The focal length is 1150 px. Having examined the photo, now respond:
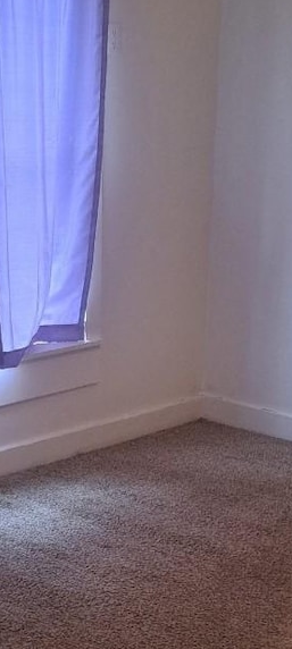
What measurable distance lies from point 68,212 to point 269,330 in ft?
3.43

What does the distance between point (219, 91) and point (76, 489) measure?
5.69 feet

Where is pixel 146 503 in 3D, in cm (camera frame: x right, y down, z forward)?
(0, 60, 384)

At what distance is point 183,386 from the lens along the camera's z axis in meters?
4.84

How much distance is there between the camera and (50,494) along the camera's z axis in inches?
154

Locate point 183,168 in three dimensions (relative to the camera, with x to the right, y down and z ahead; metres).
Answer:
(0.14, -0.60, 4.61)

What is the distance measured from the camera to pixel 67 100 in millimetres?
3945

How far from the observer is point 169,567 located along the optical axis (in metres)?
3.33

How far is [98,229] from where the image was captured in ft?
14.0

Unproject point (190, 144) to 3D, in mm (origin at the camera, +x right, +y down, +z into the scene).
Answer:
(170, -690, 4626)

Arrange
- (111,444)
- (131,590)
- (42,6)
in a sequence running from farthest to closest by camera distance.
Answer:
1. (111,444)
2. (42,6)
3. (131,590)

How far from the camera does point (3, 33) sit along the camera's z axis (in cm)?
368

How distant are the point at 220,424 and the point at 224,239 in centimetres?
76

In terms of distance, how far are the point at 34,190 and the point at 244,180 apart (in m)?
1.11

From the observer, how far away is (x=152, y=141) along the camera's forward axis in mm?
4437

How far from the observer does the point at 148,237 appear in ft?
14.8

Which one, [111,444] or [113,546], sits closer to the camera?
[113,546]

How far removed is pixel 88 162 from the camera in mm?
4067

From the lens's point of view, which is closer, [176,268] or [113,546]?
[113,546]

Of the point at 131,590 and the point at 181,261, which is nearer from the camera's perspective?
the point at 131,590

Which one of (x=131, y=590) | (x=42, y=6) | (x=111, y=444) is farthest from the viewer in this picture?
(x=111, y=444)

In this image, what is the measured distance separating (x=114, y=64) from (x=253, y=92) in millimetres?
656

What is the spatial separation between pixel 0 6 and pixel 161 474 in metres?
1.67
